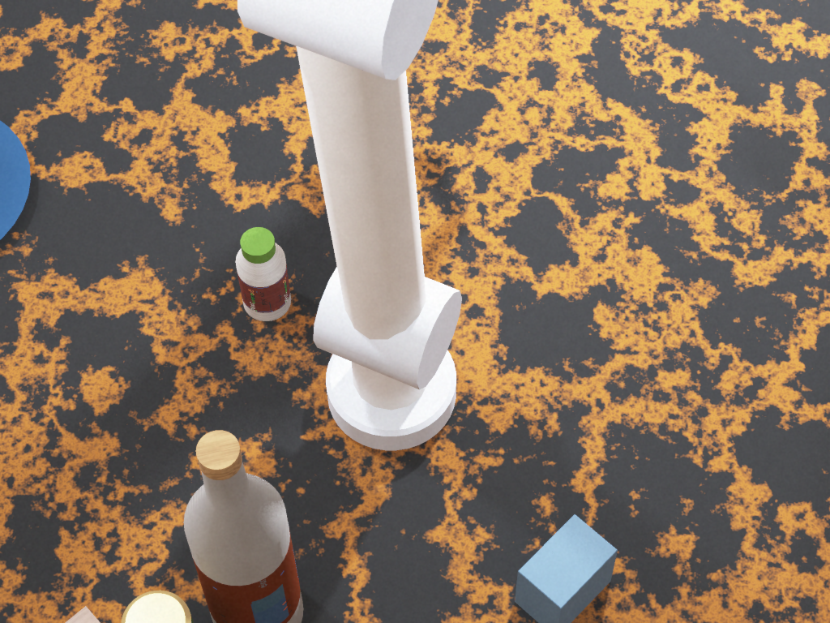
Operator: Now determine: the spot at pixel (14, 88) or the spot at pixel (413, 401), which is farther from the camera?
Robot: The spot at pixel (14, 88)
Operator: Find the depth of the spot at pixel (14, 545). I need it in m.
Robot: Approx. 1.5 m
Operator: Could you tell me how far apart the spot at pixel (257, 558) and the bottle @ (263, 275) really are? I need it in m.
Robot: Approx. 0.3 m
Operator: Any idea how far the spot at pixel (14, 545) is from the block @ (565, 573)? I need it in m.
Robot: Approx. 0.5 m
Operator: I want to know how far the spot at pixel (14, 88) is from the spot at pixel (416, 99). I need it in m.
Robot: Approx. 0.4 m
